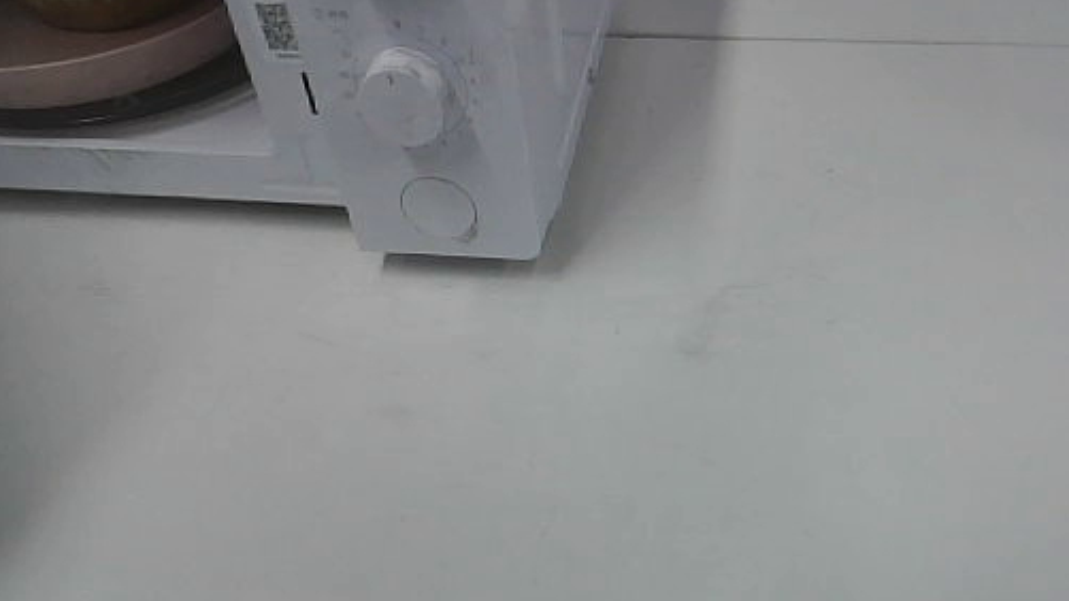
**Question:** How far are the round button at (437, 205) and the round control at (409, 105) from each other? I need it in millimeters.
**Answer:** 66

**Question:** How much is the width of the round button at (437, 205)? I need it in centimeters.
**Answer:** 3.6

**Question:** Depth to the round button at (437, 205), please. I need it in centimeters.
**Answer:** 50.6

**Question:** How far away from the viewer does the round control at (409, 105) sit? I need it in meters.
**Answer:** 0.447

